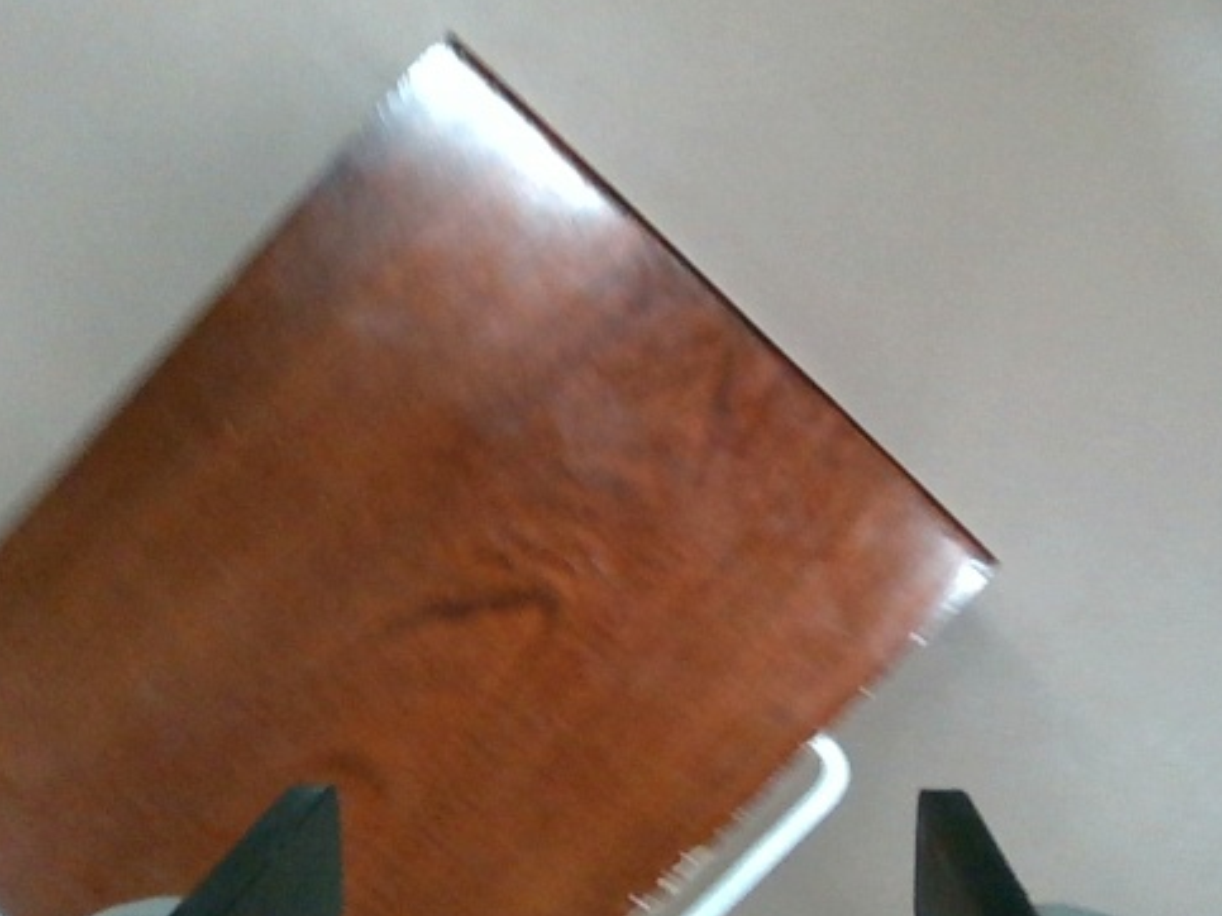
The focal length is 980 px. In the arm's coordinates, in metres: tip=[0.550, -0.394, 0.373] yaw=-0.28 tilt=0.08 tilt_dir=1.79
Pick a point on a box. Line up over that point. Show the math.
Box: at (454, 583)
Where the gripper would land: (678, 643)
Error right in the image ≈ -0.077 m
Error up in the image ≈ 0.022 m
Image right, in the arm's axes = (cos(yaw), sin(yaw)) = (cos(-0.28), sin(-0.28)) = (0.961, -0.276)
Image up, in the arm's axes = (-sin(yaw), cos(yaw)) = (0.276, 0.961)
Move = error right × image right + error up × image up = -0.077 × (0.961, -0.276) + 0.022 × (0.276, 0.961) = (-0.068, 0.042) m
Target = tip + move = (0.550, -0.394) + (-0.068, 0.042) = (0.482, -0.352) m
Length of the move = √((-0.068)² + 0.042²) = 0.080 m
Lined up before moving (within 0.02 m)? 0.080 ≥ 0.02, so no
